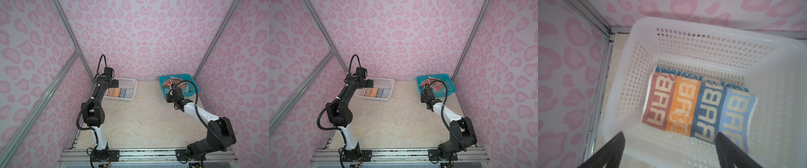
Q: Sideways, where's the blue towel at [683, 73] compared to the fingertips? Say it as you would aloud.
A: four centimetres right
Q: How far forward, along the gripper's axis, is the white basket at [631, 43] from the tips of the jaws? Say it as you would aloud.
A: sixteen centimetres
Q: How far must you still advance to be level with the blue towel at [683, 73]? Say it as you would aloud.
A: nineteen centimetres
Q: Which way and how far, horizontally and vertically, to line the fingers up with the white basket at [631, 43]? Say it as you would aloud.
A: eight centimetres left / seven centimetres up
